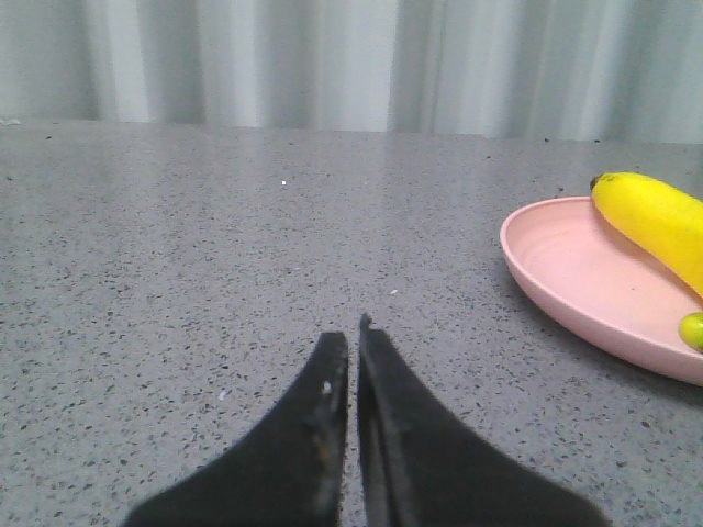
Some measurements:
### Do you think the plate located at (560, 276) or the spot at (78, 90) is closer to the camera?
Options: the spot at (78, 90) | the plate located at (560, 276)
the plate located at (560, 276)

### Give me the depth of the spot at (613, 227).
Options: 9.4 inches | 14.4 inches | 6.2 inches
14.4 inches

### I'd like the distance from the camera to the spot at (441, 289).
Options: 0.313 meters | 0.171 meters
0.313 meters

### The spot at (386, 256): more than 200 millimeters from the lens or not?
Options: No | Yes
Yes

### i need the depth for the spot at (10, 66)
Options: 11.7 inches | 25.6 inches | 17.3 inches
25.6 inches

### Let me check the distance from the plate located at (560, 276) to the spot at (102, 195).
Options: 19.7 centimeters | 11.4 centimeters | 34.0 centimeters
34.0 centimeters

